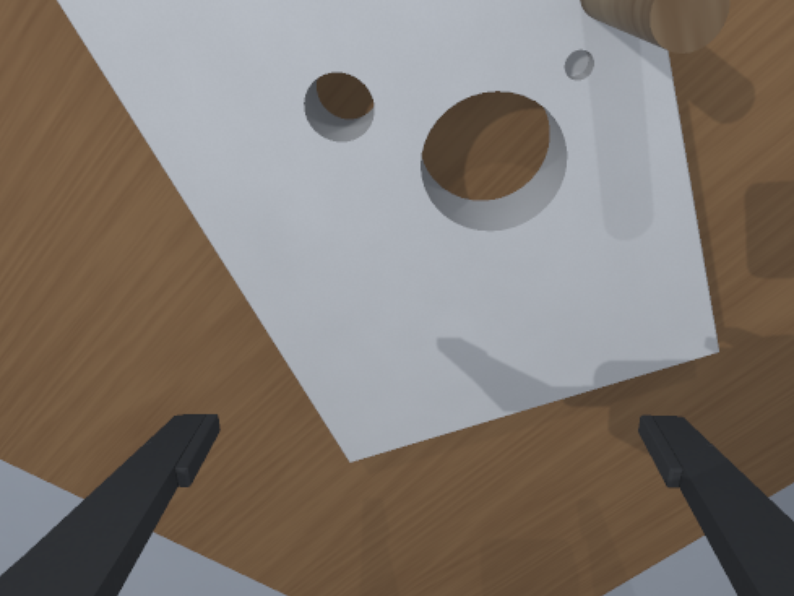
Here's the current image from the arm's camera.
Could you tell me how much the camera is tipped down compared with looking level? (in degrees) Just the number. 57
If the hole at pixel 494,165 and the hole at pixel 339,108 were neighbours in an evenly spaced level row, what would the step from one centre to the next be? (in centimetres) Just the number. 5
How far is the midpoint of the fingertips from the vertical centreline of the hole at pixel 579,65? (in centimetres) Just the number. 7
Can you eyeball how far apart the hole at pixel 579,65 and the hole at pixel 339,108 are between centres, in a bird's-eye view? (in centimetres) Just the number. 7
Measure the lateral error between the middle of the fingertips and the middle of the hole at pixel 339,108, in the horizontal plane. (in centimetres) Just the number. 5
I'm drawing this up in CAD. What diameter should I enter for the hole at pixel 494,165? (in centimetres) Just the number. 5
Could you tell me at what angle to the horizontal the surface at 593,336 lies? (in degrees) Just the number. 0
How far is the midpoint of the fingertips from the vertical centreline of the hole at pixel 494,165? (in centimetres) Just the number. 3
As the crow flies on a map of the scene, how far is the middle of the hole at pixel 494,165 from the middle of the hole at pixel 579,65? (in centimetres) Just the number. 4
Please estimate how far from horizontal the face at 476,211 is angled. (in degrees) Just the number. 90
